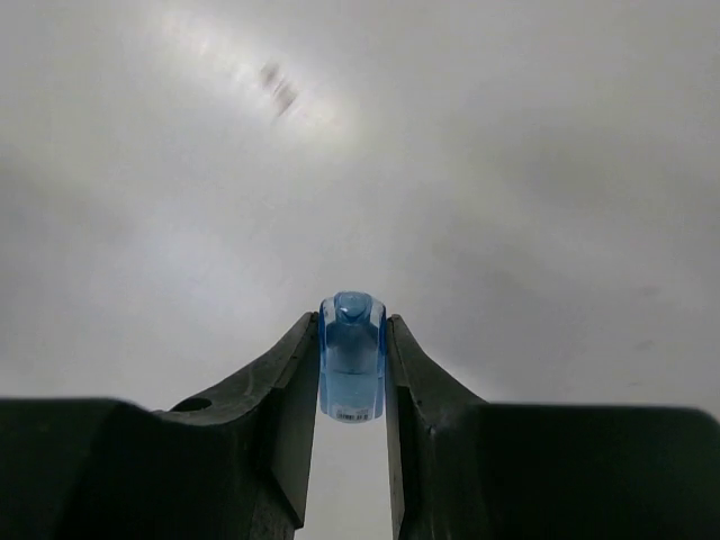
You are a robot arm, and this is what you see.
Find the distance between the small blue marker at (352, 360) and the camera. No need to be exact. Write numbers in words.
Fourteen centimetres
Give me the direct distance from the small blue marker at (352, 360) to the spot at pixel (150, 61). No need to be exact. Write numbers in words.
Twenty-two centimetres
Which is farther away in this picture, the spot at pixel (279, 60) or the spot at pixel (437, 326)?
The spot at pixel (437, 326)
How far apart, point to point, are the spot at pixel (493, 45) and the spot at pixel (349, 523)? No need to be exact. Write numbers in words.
Thirty-five centimetres
